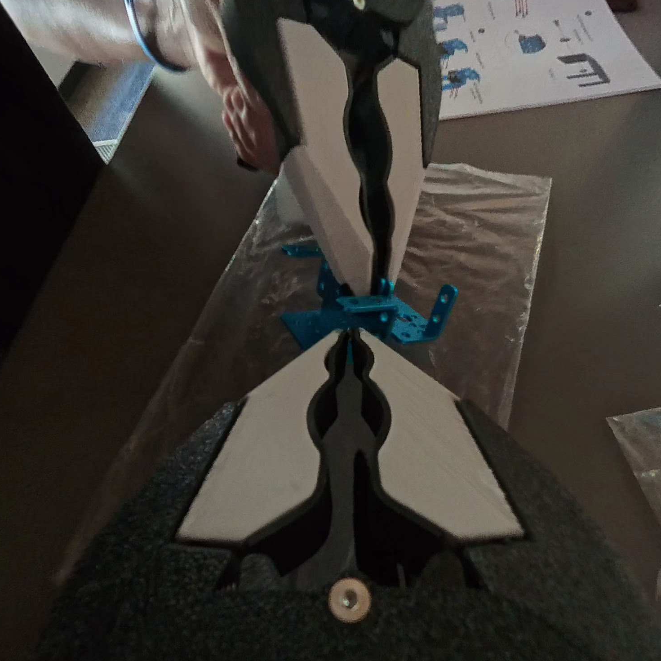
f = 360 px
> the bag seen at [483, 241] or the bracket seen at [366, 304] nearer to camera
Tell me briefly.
It looks like the bracket is nearer.
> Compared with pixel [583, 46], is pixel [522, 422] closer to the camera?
yes
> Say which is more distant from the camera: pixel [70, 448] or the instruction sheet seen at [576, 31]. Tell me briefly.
The instruction sheet seen at [576, 31], it's more distant.
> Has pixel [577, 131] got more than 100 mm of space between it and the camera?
yes
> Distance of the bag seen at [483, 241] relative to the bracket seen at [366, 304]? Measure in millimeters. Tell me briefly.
Around 117 mm.
